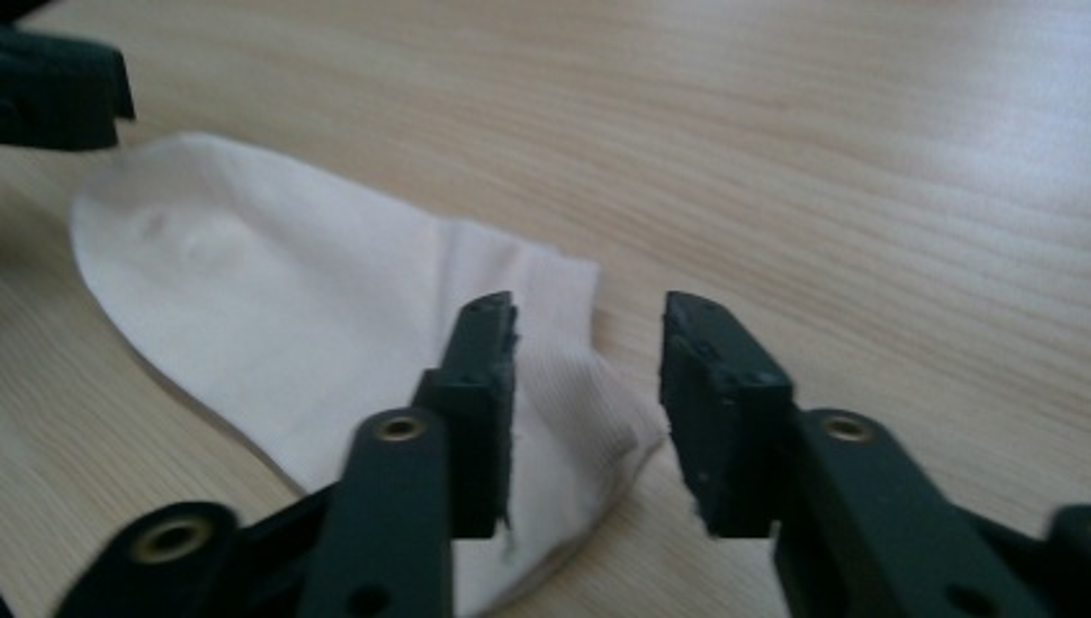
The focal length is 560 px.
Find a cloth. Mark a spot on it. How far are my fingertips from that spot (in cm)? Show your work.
Where the fingertips would meet: pixel (588, 341), depth ≈ 11.2 cm
Cloth: pixel (281, 284), depth ≈ 18.7 cm
Forward = object depth - fingertip depth = 18.7 - 11.2 = 7.5 cm
Right of the fingertips ≈ -9.7 cm
Down from the fingertips ≈ -1.5 cm
Total distance = sqrt(forward^2 + right^2 + down^2) = sqrt(7.5^2 + (-9.7)^2 + (-1.5)^2) = 12.4 cm
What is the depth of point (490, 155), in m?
0.21
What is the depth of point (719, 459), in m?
0.08
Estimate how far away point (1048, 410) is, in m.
0.13
